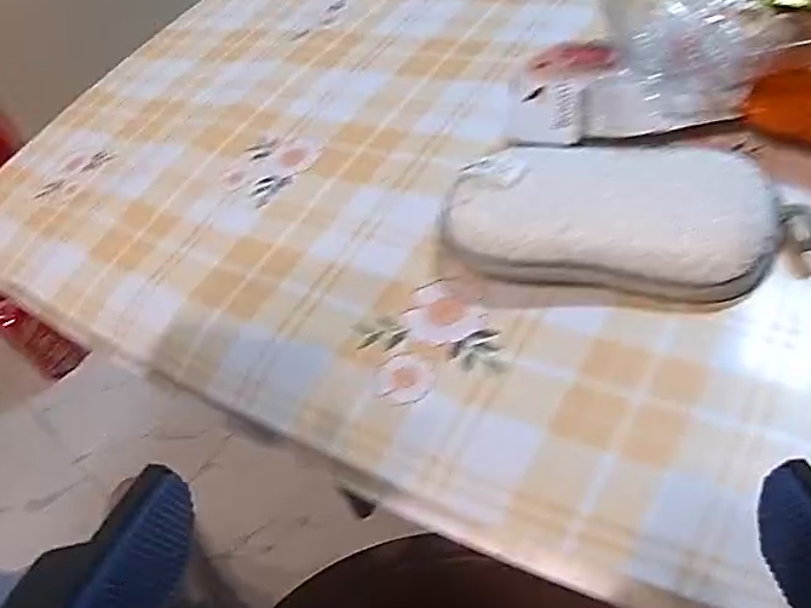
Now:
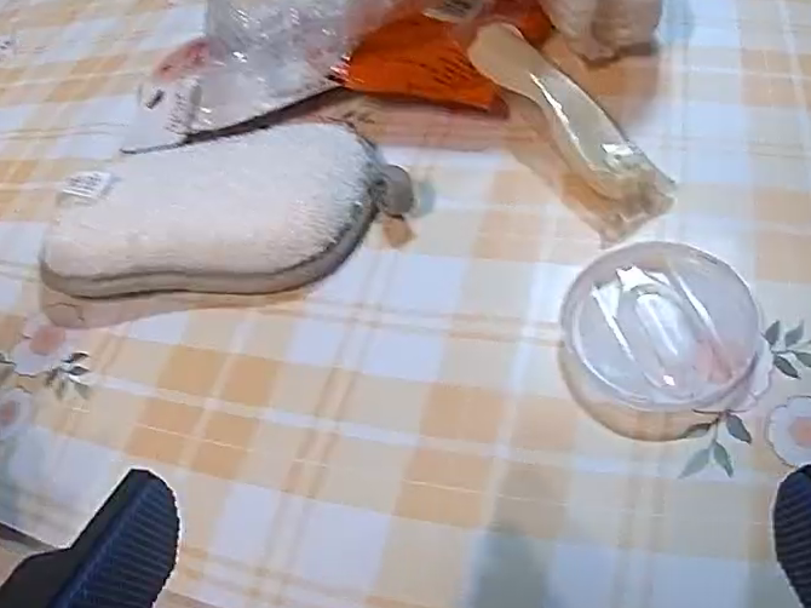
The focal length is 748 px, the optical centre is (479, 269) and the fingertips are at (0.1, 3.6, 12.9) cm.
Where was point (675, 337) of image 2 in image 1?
out of view
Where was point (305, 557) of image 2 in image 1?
[733, 544]
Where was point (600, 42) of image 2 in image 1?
out of view
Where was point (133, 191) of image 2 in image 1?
[548, 185]
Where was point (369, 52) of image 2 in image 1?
[764, 94]
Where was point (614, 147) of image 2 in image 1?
out of view
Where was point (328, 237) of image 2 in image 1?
[749, 262]
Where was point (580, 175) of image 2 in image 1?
out of view
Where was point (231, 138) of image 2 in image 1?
[635, 150]
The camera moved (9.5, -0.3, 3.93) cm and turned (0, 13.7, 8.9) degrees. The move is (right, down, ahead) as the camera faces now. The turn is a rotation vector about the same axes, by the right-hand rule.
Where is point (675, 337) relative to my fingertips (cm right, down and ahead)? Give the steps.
Same point in image 1: out of view, so can't triangulate
Depth by eye ≈ 24.2 cm
Right of the camera ≈ 6.5 cm
Down from the camera ≈ 2.3 cm
Offset = (right, down, depth) - fingertips = (6.5, 2.3, 24.2) - (0.1, 3.6, 12.9) = (6.4, -1.3, 11.3) cm
Between the fingers? no
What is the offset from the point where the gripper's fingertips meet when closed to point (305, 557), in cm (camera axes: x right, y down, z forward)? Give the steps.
Same point in image 1: (733, 544)
Lens distortion: too large to triangulate
Depth by eye ≈ 20.8 cm
Right of the camera ≈ -5.2 cm
Down from the camera ≈ 8.6 cm
Offset = (right, down, depth) - fingertips = (-5.2, 8.6, 20.8) - (0.1, 3.6, 12.9) = (-5.3, 5.0, 7.9) cm
Between the fingers? no
